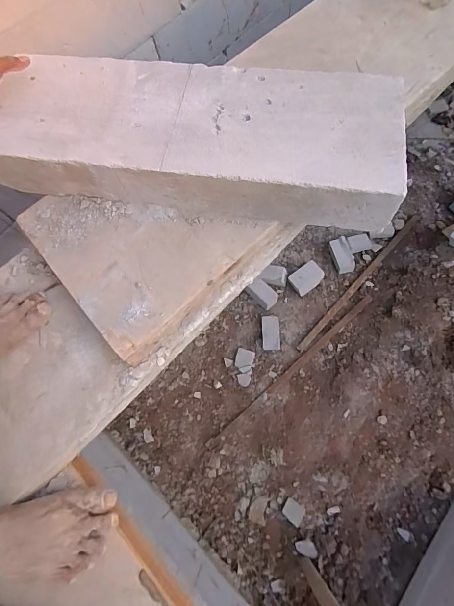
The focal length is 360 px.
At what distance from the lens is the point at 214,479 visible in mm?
2199

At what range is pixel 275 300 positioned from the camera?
7.646ft

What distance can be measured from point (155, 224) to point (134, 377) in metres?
0.22

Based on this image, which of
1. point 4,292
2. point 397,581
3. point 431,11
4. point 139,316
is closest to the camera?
point 139,316

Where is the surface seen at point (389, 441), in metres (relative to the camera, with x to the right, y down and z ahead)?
(0.831, 0.675, 1.996)

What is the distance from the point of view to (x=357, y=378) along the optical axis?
6.817 feet

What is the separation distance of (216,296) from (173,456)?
190.9 cm

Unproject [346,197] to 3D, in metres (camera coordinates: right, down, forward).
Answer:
(0.150, -0.136, 0.438)

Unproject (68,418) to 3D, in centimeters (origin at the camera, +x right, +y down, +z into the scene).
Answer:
(-21.2, 14.7, 52.2)

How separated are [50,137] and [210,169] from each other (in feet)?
0.78

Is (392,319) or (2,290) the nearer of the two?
(2,290)

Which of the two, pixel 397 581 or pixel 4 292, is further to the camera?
pixel 397 581

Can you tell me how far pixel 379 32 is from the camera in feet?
2.11

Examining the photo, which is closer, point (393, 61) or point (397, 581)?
point (393, 61)

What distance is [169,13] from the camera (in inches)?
38.27

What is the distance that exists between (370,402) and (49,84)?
2.00 meters

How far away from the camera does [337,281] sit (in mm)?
2351

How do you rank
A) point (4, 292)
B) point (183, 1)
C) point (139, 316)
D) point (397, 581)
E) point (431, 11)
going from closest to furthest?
1. point (139, 316)
2. point (4, 292)
3. point (431, 11)
4. point (183, 1)
5. point (397, 581)

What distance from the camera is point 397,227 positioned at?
238.3 centimetres

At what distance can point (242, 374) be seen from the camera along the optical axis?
2257mm

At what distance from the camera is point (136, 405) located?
228.5cm

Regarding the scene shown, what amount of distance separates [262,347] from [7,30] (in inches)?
75.46

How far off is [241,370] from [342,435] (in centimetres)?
63.4
